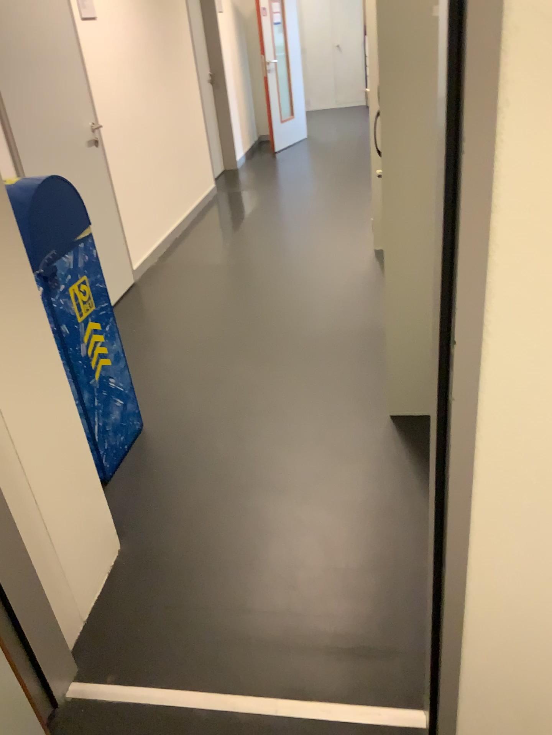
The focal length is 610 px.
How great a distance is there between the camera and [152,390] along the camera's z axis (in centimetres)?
285

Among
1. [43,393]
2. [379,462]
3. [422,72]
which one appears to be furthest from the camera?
[379,462]

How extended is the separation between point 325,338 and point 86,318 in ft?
4.36

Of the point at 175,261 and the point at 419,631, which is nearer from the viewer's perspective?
the point at 419,631

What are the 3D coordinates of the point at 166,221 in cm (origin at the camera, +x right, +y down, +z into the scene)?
(-87, -112, 491)

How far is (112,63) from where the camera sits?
3.96m

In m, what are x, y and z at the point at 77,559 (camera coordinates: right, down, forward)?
(-0.56, 0.57, 1.75)

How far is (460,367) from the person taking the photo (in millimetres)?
833

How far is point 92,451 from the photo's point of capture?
7.28ft

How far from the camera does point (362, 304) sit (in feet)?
11.4

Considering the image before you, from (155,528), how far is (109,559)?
18 cm

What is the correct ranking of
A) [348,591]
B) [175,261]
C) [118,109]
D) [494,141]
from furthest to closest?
1. [175,261]
2. [118,109]
3. [348,591]
4. [494,141]

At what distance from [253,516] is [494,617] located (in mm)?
1063

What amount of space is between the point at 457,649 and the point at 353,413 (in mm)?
1423

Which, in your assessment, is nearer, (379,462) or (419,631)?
(419,631)

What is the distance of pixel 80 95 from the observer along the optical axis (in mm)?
3463

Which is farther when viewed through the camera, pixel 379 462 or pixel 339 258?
pixel 339 258

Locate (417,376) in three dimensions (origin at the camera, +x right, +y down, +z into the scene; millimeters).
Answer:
(563, 66, 2414)

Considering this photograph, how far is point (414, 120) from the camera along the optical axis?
1921mm

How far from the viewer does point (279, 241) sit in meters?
4.59

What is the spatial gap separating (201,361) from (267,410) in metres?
0.59

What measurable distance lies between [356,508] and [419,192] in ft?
3.53

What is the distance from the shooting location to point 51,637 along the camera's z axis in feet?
4.95
